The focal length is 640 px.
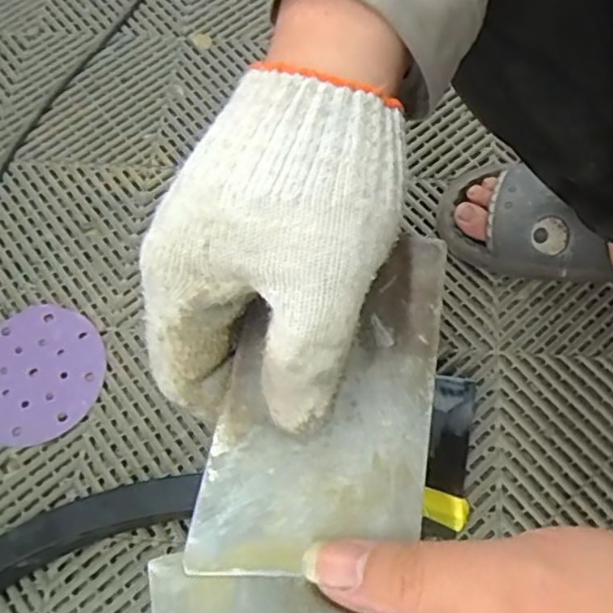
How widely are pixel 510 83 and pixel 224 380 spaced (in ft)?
0.87

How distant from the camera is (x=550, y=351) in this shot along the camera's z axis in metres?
0.62

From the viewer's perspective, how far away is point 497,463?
1.926 ft

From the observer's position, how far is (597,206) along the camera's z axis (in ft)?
1.67

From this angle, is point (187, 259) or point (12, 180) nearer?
point (187, 259)

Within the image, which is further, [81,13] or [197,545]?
[81,13]

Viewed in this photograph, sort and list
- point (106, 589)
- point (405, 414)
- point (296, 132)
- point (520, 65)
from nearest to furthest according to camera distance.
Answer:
point (296, 132) < point (405, 414) < point (520, 65) < point (106, 589)

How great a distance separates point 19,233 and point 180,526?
36.7 cm

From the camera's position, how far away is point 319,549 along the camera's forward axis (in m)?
0.20

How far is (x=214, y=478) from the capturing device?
218mm

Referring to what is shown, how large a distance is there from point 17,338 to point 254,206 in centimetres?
55.1

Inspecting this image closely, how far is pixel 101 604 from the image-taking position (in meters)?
0.58

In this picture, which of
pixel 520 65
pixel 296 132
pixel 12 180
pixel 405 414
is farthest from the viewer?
pixel 12 180

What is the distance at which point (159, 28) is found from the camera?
2.659 feet

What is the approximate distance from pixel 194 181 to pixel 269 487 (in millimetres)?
105

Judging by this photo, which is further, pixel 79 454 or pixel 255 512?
pixel 79 454

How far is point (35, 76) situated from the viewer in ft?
2.58

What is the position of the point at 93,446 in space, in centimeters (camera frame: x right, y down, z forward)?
(-20.4, 13.4, 63.2)

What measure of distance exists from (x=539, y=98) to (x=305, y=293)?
0.27 m

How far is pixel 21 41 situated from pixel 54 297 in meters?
0.35

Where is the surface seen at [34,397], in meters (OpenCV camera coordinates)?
(-0.265, 0.088, 0.647)

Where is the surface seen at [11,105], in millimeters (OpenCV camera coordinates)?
(-353, -242, 777)

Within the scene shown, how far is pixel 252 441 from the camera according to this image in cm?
22.4
